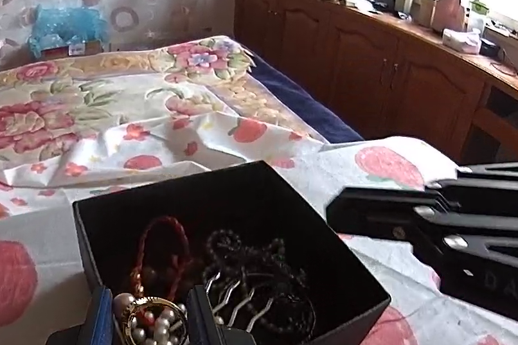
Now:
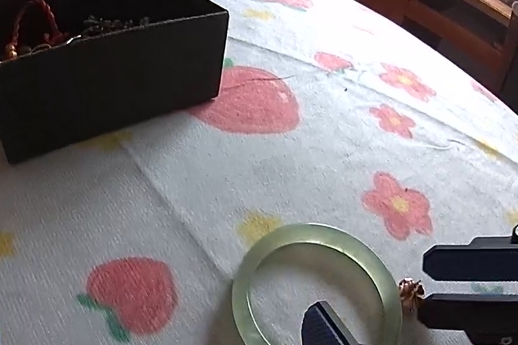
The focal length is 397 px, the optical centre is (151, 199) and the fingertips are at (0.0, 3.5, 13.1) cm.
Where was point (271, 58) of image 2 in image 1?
[395, 282]
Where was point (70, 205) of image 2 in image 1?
out of view
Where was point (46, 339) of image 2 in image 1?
out of view
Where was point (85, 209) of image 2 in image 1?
out of view
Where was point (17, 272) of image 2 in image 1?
out of view
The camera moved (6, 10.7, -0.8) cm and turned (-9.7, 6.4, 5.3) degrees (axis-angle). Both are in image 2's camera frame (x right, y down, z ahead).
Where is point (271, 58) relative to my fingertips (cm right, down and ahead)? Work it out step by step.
Same point in image 1: (395, 282)
Lens distortion: too large to triangulate
Depth by eye ~ 27.0 cm
Right of the camera ~ 8.9 cm
Down from the camera ~ -10.4 cm
Offset = (right, down, depth) - fingertips = (8.9, -10.4, 27.0) - (0.0, 3.5, 13.1) = (8.9, -13.9, 13.9) cm
Is that point where the fingertips would close? no
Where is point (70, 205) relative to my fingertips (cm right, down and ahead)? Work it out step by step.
Same point in image 1: out of view, so can't triangulate
Depth by eye ~ 17.5 cm
Right of the camera = (x - centre x) * depth / focal length = (70 - 151) * 17.5 / 397 = -3.6 cm
Down from the camera = (y - centre y) * depth / focal length = (205 - 199) * 17.5 / 397 = 0.3 cm
Offset = (right, down, depth) - fingertips = (-3.6, 0.3, 17.5) - (0.0, 3.5, 13.1) = (-3.6, -3.2, 4.4) cm
Is that point where the fingertips would close? no
